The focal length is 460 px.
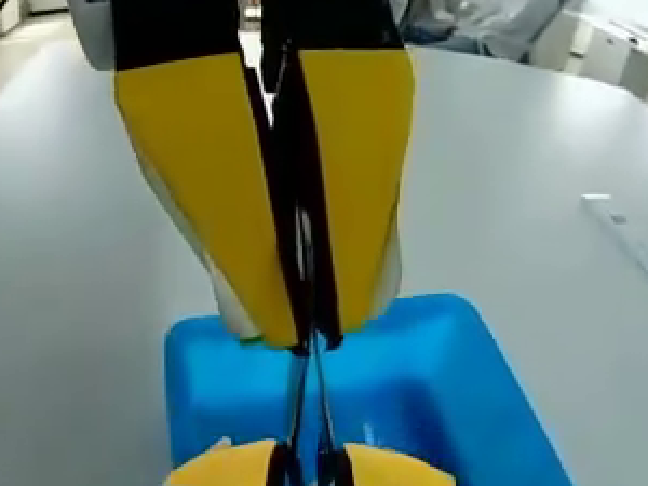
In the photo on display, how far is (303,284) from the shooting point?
2.87 inches

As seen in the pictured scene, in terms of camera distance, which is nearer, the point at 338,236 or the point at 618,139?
the point at 338,236

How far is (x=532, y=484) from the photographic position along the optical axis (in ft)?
0.441

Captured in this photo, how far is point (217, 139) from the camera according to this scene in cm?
6.8

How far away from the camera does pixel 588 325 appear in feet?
0.836

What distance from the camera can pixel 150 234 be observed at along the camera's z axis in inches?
10.40

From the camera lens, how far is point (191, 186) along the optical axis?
0.067 metres

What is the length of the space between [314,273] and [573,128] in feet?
1.984

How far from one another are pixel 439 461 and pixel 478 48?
6.447ft

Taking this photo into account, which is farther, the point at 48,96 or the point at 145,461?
the point at 48,96

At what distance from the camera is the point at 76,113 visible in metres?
0.378

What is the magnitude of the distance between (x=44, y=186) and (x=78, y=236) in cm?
7.3

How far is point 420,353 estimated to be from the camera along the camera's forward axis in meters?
0.193

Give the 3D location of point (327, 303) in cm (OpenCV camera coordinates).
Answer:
(0.1, 0.9, 7.1)

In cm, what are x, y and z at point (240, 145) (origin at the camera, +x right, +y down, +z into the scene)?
(-1.3, -1.5, 6.8)

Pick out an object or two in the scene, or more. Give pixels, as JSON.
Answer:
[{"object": "tweezers", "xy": [297, 392]}]

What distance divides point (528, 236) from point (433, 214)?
0.077m

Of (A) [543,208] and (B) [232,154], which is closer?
(B) [232,154]
